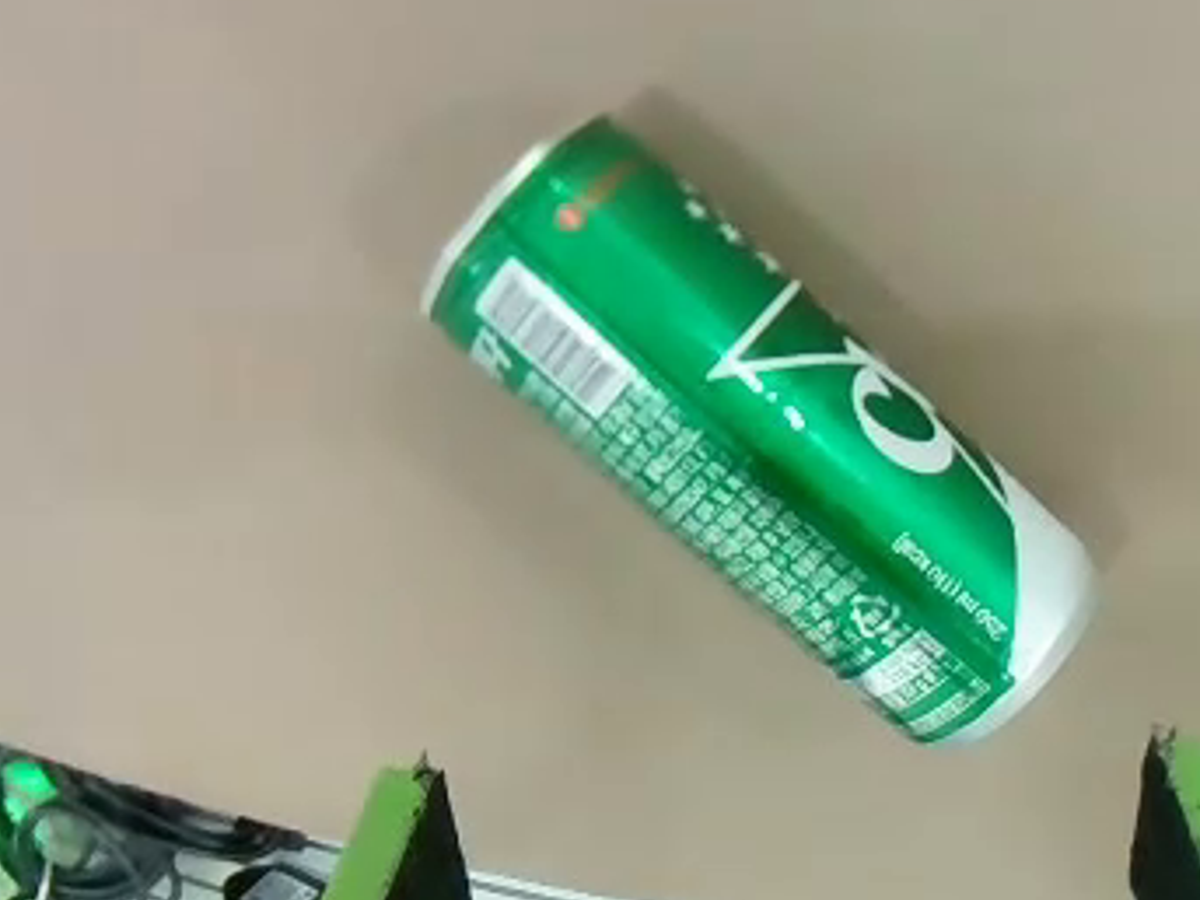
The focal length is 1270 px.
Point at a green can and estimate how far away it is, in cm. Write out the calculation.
Position in the image: (596, 285)
Opposite edges: (492, 194), (1047, 675)
Span in the image = sqrt((1047 - 492)^2 + (675 - 194)^2) = 734 px
Real span: about 13.4 cm
Distance = focal length * real span / span in the image = 1270 * 13.4 / 734 = 23.2 cm
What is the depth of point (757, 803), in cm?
32.2
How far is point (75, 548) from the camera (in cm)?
36.6
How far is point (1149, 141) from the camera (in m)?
0.232
